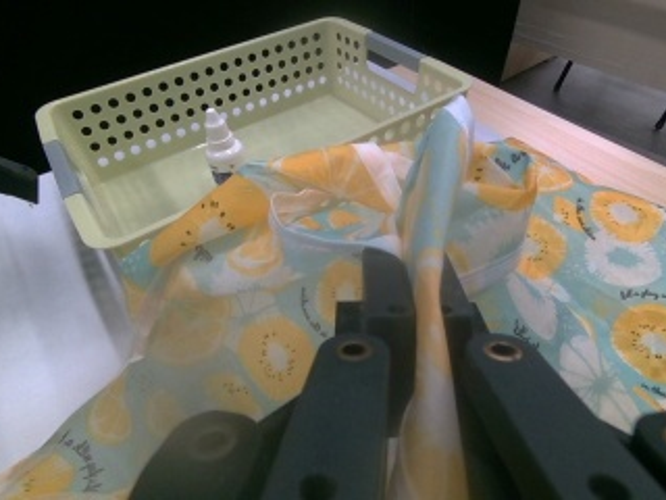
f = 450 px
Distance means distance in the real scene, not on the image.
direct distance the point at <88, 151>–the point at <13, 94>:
35 cm
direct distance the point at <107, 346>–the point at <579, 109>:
186 cm
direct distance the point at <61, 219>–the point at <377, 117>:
31 cm
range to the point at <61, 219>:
41 cm
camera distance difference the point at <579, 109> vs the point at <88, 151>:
127 cm
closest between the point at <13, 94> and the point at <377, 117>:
the point at <377, 117>
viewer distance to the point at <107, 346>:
31 cm
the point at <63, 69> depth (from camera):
66 cm
